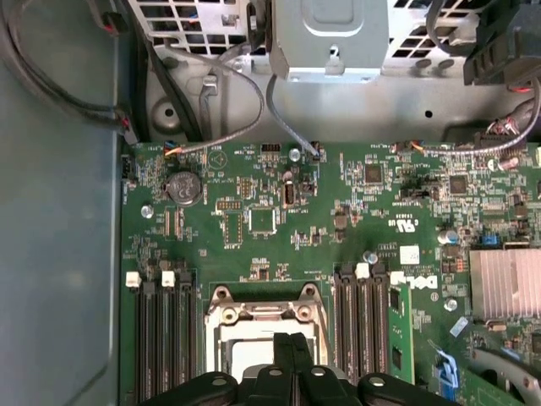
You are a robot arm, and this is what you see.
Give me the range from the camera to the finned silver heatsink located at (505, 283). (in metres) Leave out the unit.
0.208
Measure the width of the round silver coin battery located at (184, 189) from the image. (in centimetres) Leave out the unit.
2.3
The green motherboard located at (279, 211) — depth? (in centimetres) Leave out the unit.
21.6
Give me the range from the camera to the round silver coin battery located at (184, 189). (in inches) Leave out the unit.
8.2
